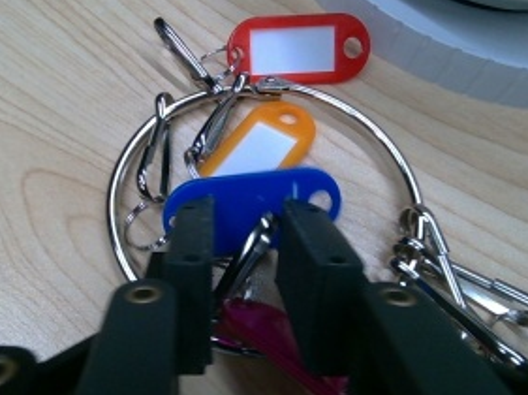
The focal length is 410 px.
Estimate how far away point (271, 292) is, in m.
0.10
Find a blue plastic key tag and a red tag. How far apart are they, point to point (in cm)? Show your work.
Blue plastic key tag: at (248, 194), depth ~ 9.5 cm
Red tag: at (303, 47), depth ~ 13.4 cm
Gap across the image ~ 5.5 cm
Depth gap = 13.4 - 9.5 = 3.9 cm
Total distance = sqrt(gap across the image**2 + depth gap**2) = sqrt(5.5**2 + 3.9**2) = 6.7 cm
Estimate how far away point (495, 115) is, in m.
0.13
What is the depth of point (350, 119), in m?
0.13
